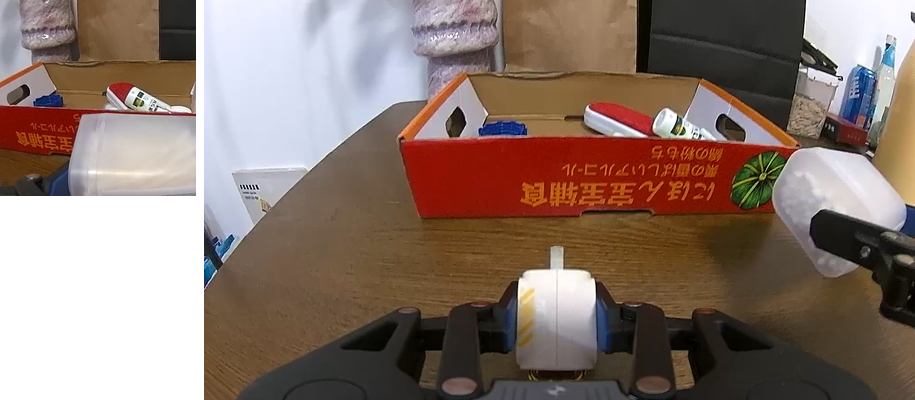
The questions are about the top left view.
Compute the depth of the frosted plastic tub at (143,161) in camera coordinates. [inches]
Approximately 4.8 inches.
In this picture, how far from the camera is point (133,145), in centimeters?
About 13.0 centimeters.
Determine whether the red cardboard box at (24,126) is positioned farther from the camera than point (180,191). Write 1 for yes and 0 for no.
1
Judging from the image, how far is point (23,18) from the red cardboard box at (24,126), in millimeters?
They're about 337 millimeters apart.
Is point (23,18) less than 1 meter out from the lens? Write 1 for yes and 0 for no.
1
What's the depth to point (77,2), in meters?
Depth: 0.586 meters.
